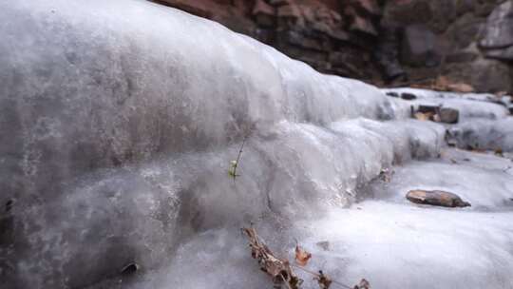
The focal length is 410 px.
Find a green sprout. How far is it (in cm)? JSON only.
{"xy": [236, 163], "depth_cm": 54.3}
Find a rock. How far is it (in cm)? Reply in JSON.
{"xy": [436, 199], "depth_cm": 71.7}
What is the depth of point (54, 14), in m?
0.439
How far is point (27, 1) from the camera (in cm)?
43.3
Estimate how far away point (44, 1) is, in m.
0.443
